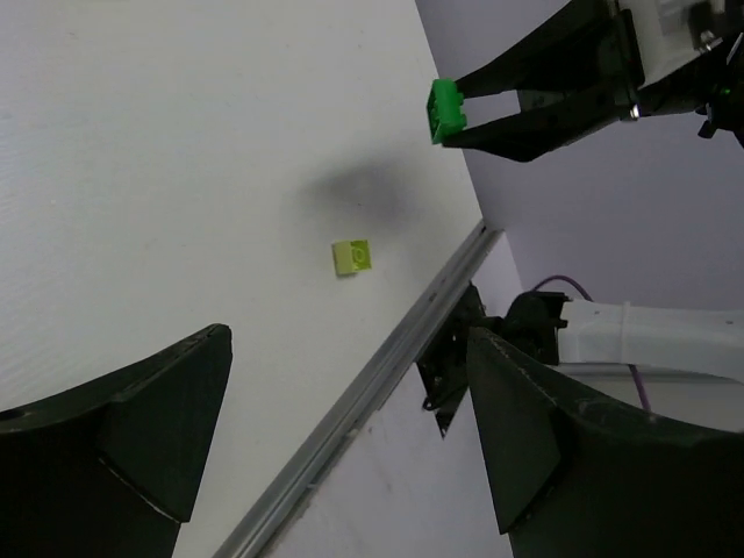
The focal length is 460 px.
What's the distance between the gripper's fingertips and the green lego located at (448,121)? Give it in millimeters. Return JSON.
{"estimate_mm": 245}
